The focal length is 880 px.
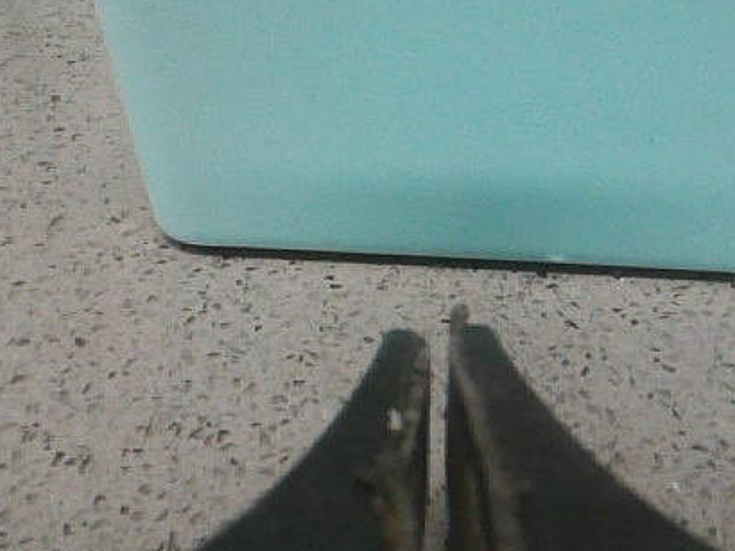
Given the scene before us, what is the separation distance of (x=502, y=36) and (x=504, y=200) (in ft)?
0.132

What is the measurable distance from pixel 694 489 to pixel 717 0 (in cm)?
8.8

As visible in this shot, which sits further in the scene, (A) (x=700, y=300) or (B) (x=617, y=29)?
(A) (x=700, y=300)

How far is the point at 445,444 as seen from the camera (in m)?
0.109

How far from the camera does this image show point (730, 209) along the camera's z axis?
0.603 ft

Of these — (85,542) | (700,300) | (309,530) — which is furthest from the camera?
(700,300)

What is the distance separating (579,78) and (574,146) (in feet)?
0.053

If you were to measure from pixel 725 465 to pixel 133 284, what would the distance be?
0.128 metres

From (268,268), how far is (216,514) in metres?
0.063

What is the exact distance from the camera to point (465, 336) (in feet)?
0.363

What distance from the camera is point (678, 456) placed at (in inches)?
6.59

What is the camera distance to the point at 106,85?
269 millimetres

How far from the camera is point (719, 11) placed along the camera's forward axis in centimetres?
15.1

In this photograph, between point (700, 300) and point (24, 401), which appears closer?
point (24, 401)

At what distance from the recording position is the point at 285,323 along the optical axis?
7.57 inches

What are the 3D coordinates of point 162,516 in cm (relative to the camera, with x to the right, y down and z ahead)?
(-3.4, 4.0, 15.9)

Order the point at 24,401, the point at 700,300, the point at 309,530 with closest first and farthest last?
1. the point at 309,530
2. the point at 24,401
3. the point at 700,300

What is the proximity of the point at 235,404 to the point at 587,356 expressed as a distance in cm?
7.2

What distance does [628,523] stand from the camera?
0.070 meters

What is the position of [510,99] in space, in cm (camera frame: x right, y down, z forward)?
(2.8, -3.4, 16.8)

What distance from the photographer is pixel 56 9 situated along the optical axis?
0.307m

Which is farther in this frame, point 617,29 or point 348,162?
point 348,162

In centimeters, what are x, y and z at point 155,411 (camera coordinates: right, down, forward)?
(-4.0, 2.5, 17.5)
